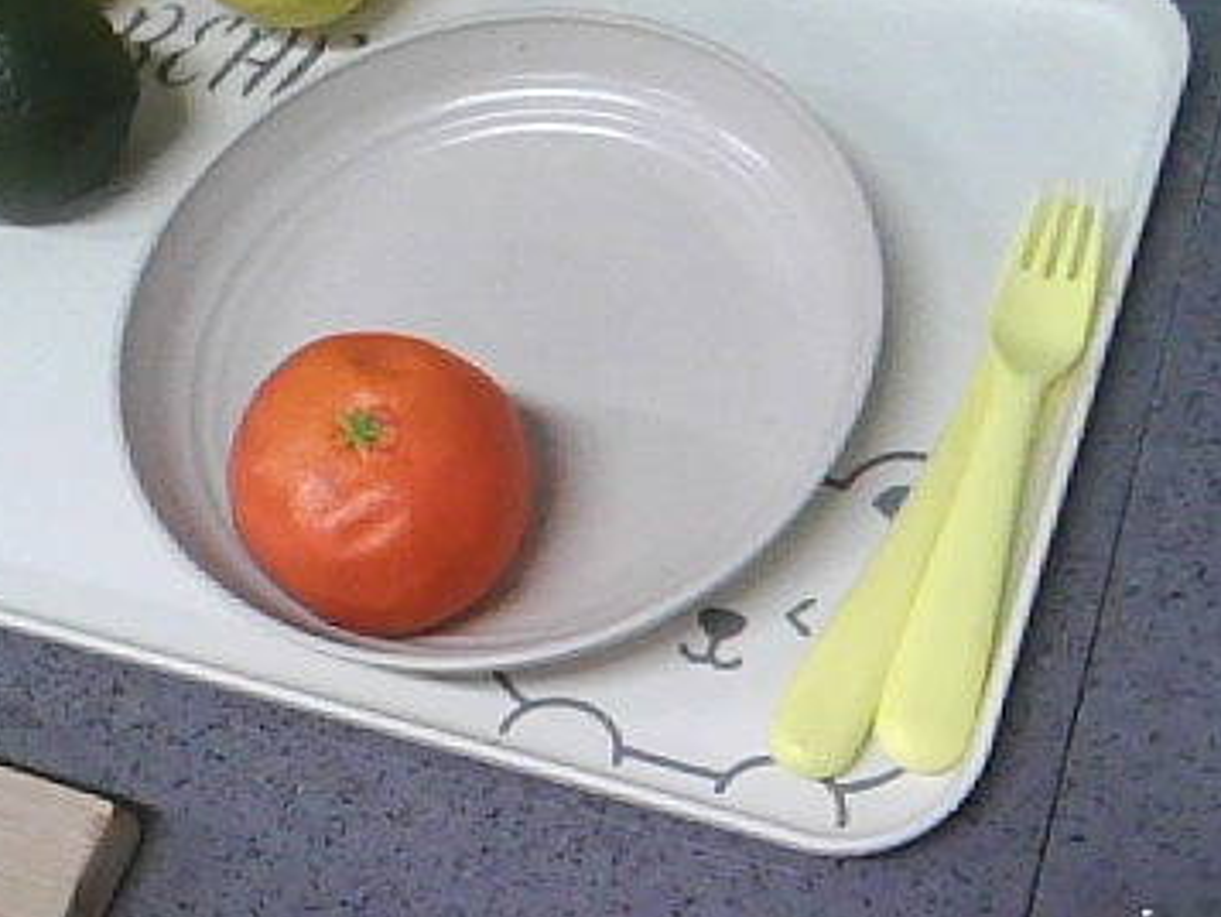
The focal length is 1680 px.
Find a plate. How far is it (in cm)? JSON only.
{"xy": [583, 203], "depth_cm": 47.5}
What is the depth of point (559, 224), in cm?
47.3
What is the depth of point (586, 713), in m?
0.409
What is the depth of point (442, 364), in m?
0.392
